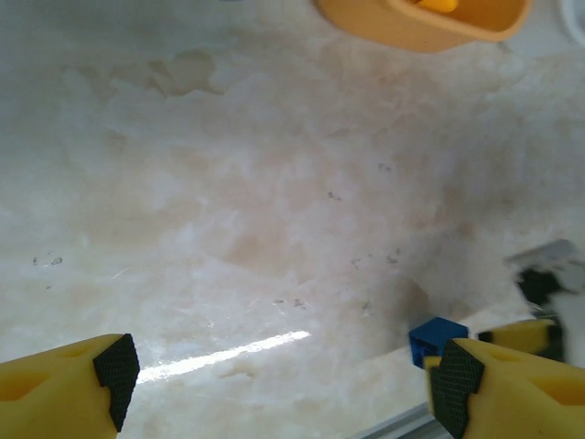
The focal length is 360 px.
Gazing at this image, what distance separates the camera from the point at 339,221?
27.1 centimetres

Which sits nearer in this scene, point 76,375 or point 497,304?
point 76,375

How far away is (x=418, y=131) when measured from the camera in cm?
30.5

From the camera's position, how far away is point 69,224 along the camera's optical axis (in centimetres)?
18.8

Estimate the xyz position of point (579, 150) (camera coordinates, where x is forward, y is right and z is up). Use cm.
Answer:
(43.1, 34.3, 8.2)

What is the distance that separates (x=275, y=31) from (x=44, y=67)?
137 mm

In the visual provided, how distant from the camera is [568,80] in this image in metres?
0.410

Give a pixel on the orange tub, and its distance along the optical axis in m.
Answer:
(411, 22), 0.221 m

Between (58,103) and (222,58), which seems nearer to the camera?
(58,103)

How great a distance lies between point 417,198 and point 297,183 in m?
0.116

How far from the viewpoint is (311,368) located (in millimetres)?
267

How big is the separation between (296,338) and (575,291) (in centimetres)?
17.2

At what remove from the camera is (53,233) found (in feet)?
0.608

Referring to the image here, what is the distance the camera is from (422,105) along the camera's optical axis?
0.305 m

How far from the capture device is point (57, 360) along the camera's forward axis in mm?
73

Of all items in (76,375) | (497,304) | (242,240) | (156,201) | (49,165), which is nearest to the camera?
(76,375)

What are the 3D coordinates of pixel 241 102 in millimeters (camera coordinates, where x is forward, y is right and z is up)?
(230, -33, 75)

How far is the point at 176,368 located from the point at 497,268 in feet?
1.052
